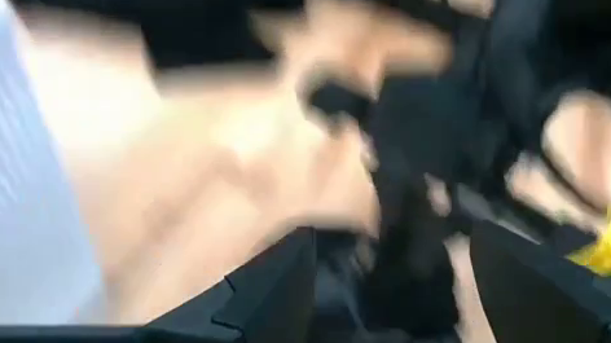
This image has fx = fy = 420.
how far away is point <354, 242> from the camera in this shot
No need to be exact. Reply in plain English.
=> Point <354, 242> lies at roughly 10 inches from the camera.
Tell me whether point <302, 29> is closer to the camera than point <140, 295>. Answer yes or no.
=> no
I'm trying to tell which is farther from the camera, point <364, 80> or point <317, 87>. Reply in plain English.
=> In terms of distance to the camera, between point <364, 80> and point <317, 87> the larger belongs to point <364, 80>.
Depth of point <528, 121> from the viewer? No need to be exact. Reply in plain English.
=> In camera coordinates, point <528, 121> has a depth of 7 inches.
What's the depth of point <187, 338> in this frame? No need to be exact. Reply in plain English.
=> In this image, the depth of point <187, 338> is roughly 2 inches.
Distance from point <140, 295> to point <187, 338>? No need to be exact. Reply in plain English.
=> The actual distance between point <187, 338> and point <140, 295> is close to 11 inches.
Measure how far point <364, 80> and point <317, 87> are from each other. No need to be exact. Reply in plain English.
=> The distance of point <364, 80> from point <317, 87> is about 10 inches.
